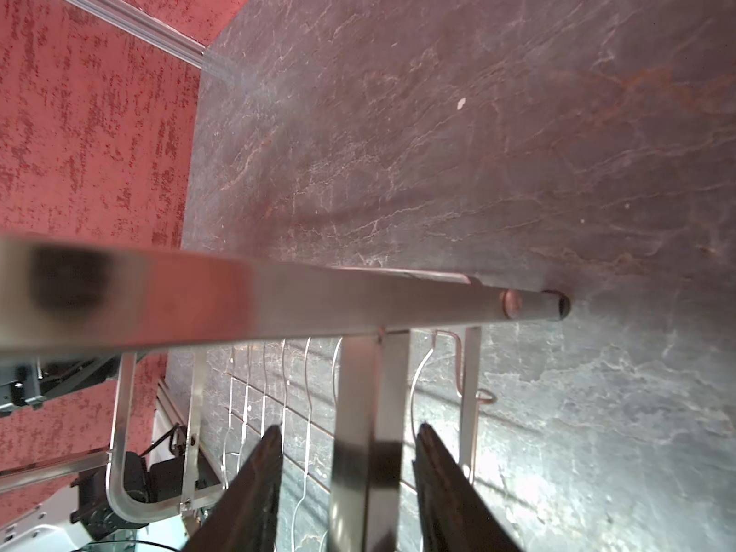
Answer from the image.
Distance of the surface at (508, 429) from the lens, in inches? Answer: 7.6 in.
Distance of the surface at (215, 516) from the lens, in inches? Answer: 2.4 in.
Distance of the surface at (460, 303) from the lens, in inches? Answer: 3.6 in.
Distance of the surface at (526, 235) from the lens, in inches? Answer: 7.6 in.
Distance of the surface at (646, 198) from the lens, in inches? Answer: 6.2 in.
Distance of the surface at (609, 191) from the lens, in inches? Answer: 6.6 in.
